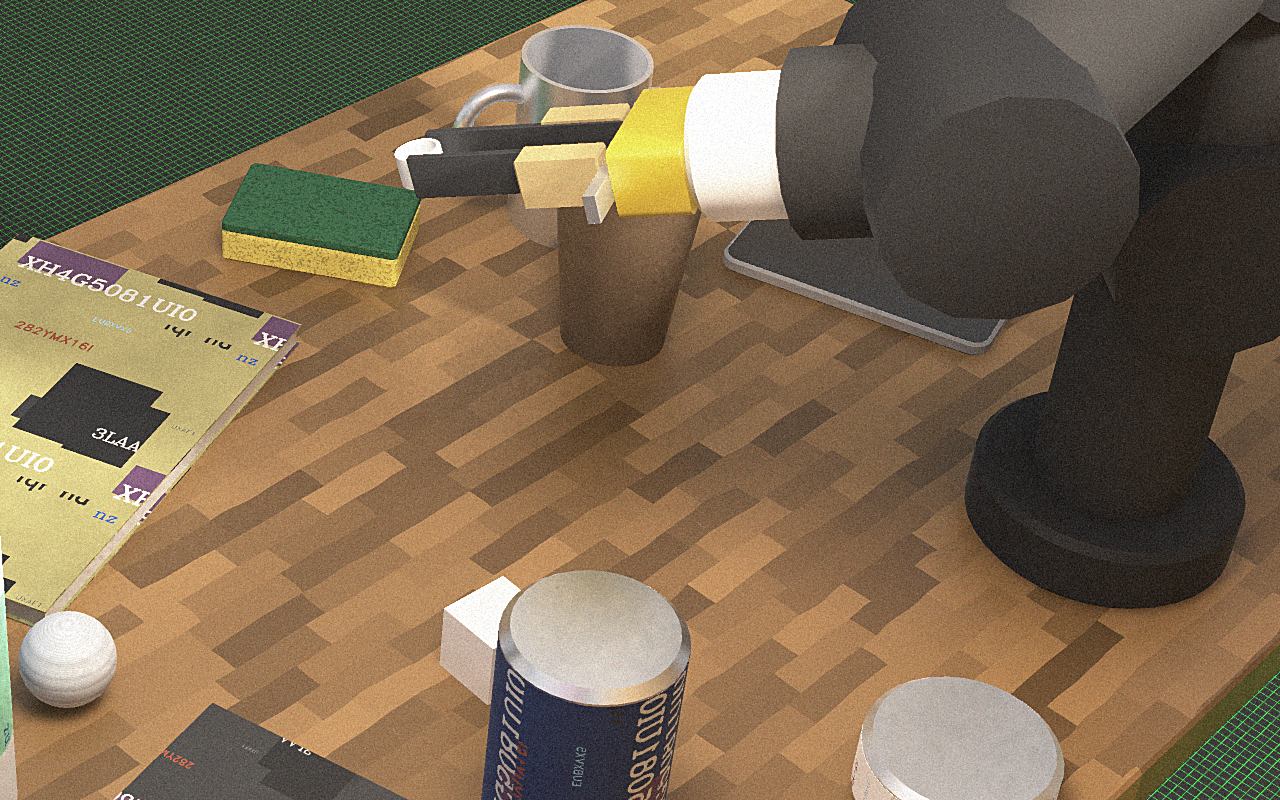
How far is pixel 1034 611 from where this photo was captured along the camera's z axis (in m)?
1.13

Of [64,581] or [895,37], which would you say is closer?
[895,37]

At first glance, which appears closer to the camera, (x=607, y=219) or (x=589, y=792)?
(x=589, y=792)

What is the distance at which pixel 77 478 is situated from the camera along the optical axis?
111.3 cm

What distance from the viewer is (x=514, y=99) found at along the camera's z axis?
1.29m

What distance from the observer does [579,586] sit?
94.7cm

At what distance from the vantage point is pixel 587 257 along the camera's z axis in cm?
120.2

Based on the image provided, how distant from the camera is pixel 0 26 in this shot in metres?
3.03

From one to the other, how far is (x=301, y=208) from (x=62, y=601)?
0.30m

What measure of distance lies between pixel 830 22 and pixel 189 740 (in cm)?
75.9

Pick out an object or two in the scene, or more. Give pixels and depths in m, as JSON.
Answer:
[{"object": "sponge", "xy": [321, 225], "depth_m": 1.273}, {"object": "book", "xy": [107, 407], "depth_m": 1.156}]

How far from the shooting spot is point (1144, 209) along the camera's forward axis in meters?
1.01

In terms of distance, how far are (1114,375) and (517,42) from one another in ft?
1.76

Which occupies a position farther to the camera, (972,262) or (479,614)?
(479,614)

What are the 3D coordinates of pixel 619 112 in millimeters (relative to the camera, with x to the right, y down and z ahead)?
(-8, -118, 997)

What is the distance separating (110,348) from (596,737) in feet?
1.31

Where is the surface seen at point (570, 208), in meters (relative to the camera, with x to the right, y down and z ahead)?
(-0.034, -0.094, 1.192)

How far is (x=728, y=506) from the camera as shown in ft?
3.83
